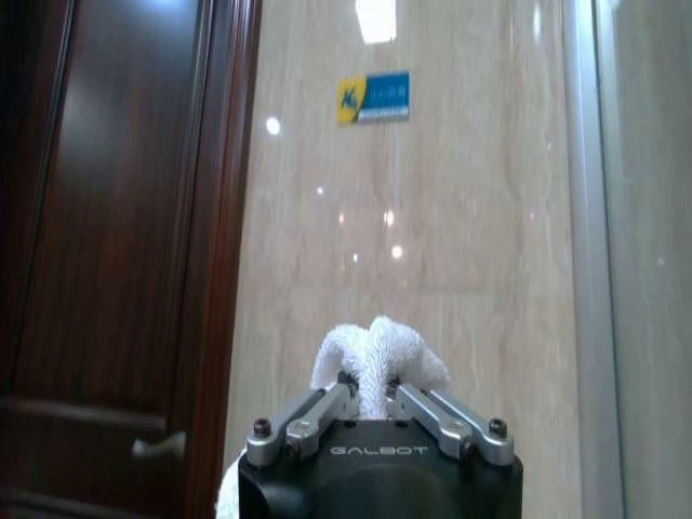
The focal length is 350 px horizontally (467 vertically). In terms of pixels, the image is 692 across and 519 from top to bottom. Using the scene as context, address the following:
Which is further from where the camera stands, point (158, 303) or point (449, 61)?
point (158, 303)

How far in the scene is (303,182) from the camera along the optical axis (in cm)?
67.1

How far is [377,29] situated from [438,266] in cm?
37.7

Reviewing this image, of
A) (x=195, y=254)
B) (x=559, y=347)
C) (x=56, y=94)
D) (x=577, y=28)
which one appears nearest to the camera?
(x=559, y=347)

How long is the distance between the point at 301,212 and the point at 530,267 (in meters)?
0.40

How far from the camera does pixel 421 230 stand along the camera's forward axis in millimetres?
605

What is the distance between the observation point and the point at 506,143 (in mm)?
591

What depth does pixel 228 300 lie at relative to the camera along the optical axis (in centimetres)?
65.4

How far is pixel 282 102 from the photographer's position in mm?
710

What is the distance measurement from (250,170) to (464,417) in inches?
25.14

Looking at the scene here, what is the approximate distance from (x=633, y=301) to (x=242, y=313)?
642mm

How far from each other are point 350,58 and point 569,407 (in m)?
0.59

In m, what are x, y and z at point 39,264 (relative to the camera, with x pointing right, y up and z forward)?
(-0.739, 0.001, 0.820)

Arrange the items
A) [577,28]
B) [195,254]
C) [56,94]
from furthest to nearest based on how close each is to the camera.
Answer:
[56,94] > [195,254] > [577,28]

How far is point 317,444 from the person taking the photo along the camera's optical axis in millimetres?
125

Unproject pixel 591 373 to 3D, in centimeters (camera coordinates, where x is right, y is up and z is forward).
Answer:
(35.1, -11.8, 49.9)

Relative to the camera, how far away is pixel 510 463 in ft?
0.40

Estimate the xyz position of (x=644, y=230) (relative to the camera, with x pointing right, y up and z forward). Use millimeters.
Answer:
(454, 39, 530)

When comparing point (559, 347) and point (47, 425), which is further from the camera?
point (47, 425)

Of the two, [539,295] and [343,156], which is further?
[343,156]

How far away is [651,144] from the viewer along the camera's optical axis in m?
0.54

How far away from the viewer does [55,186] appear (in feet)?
2.76

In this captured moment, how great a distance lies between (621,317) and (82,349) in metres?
1.03
